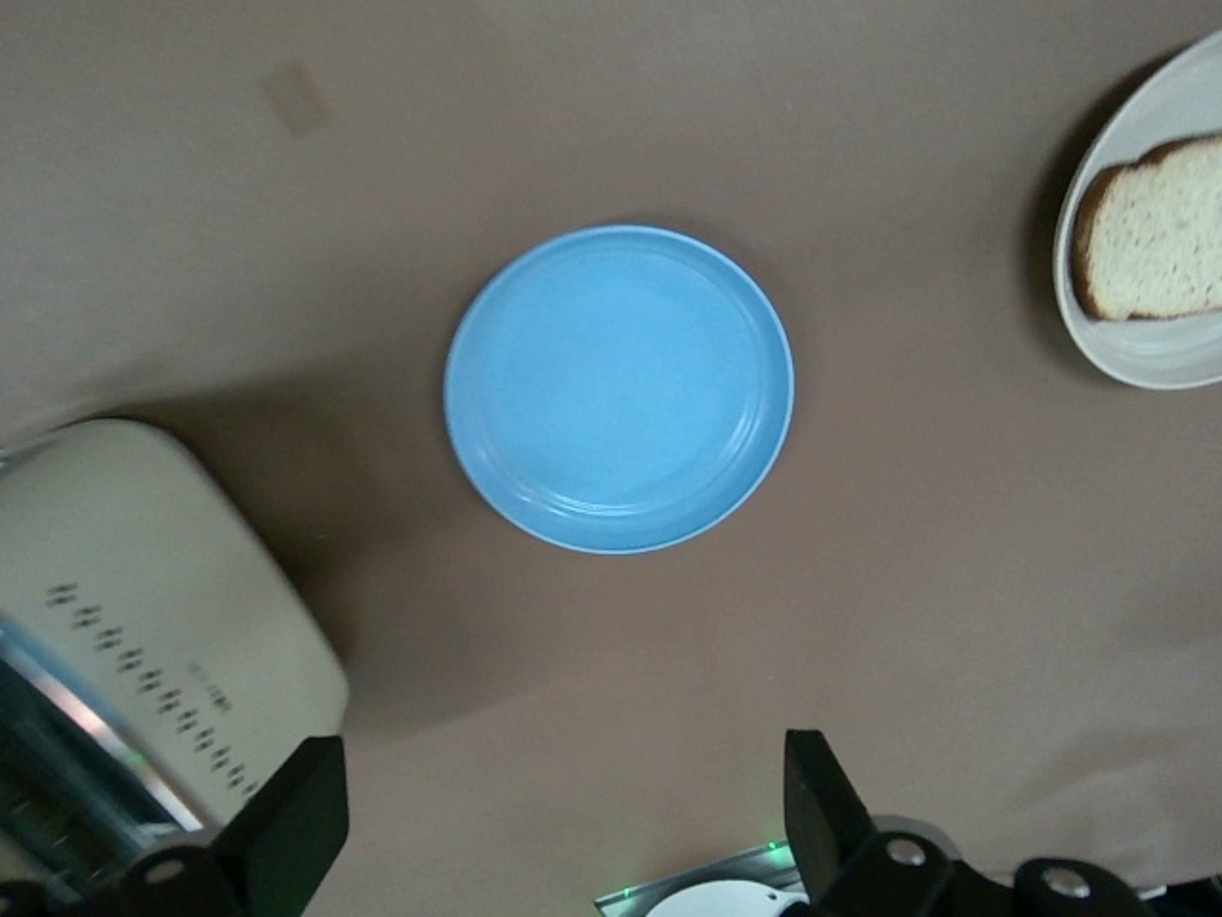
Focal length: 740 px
(1) If the robot shifts sideways to the camera's left, does it go toward or away from the toaster?
Solution: Toward.
(2) Would cropping away the left half of the photo leave the part of the beige plate at pixel [1127, 352] in it?
Solution: Yes.
(3) In photo terms, if a rope tied to the toaster is pulled leftwards, does the toaster move away from the centre or toward the centre?
Solution: Away from the centre.
